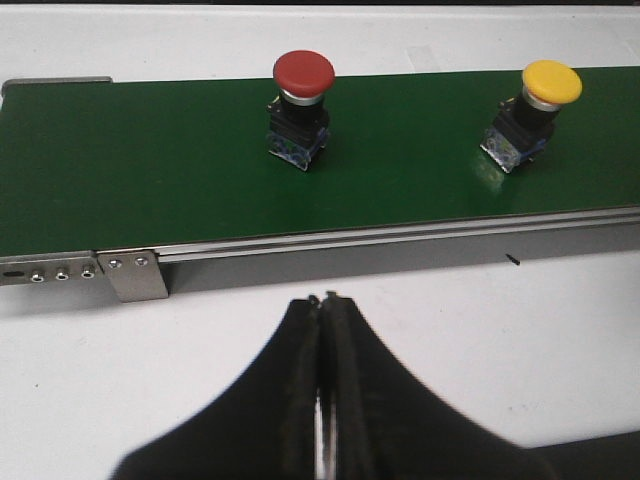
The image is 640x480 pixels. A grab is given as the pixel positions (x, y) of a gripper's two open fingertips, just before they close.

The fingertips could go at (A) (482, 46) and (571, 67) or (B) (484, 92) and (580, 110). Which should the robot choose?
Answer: B

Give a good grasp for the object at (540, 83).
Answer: [[494, 91], [575, 130]]

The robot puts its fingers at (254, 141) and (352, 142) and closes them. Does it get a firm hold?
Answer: No

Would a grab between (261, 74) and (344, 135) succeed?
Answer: Yes

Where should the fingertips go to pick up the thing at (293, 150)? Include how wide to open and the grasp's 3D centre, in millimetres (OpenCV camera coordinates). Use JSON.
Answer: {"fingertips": [[255, 99], [346, 107]], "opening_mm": 59, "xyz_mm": [-13, -74, 320]}

